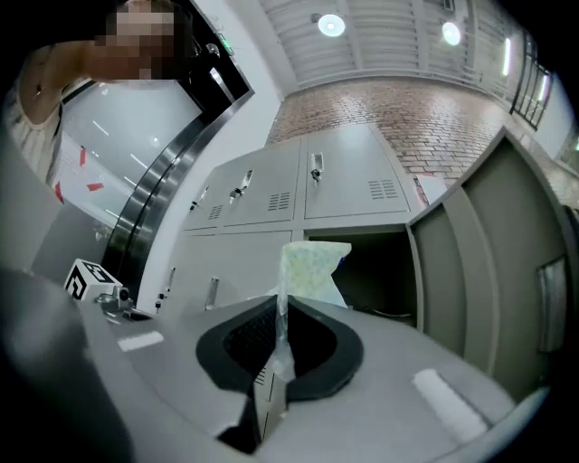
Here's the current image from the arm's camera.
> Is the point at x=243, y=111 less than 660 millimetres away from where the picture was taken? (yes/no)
no
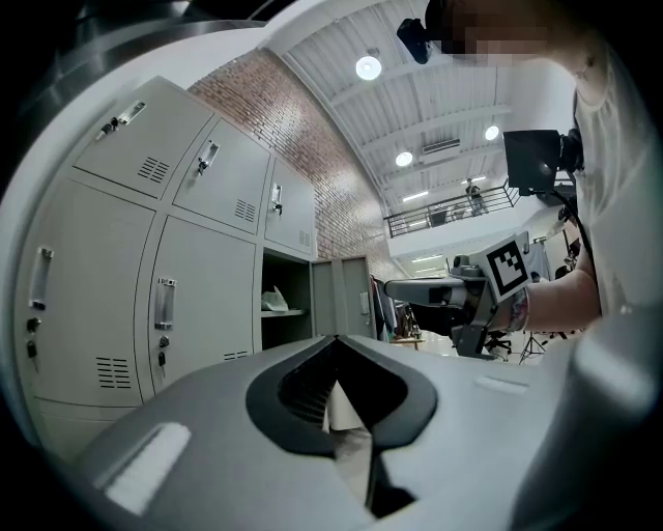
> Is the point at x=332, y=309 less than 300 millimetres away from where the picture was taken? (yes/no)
no
